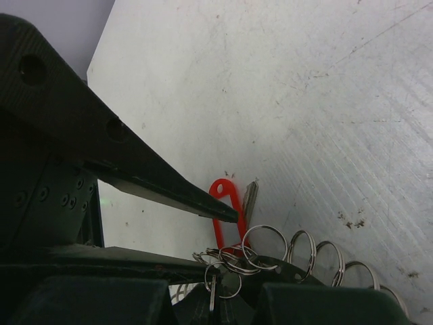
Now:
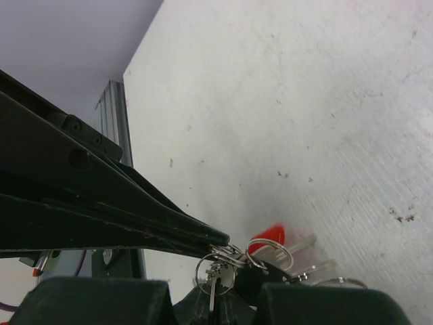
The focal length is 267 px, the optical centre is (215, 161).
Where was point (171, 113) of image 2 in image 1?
[128, 110]
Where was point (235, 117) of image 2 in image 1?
[184, 111]
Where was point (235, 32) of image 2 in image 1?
[183, 16]
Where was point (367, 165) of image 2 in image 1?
[314, 160]
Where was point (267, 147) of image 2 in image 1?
[214, 144]
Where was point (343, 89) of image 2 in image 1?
[287, 71]
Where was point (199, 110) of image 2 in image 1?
[152, 105]
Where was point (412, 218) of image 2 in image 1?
[362, 223]
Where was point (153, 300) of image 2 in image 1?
on the gripper
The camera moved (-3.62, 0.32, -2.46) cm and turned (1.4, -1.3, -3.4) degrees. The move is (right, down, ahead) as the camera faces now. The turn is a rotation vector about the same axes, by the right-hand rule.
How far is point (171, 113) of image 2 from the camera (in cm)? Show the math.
Same point in image 1: (128, 110)
Lens distortion: small
Without the rotation = (128, 110) rotated by (-1.4, 1.3, 3.4) degrees = (138, 112)
Parallax in x = 138 - 171 = -33 px
Pixels from centre = 138 - 215 = -77 px
Depth = (focal length · move right - pixels from centre · move ahead) / parallax = (267 · (-3.62) - (-77) · (-2.46)) / (-33) = (-966.54 - 189.42) / (-33) = -1155.96 / (-33) = 35.0 cm
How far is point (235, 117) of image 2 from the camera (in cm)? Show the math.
Same point in image 1: (184, 111)
Lens distortion: small
Without the rotation = (184, 111) rotated by (-1.4, 1.3, 3.4) degrees = (193, 116)
Parallax in x = 193 - 235 = -42 px
Pixels from centre = 193 - 215 = -22 px
Depth = (focal length · move right - pixels from centre · move ahead) / parallax = (267 · (-3.62) - (-22) · (-2.46)) / (-42) = (-966.54 - 54.12) / (-42) = -1020.66 / (-42) = 24.3 cm
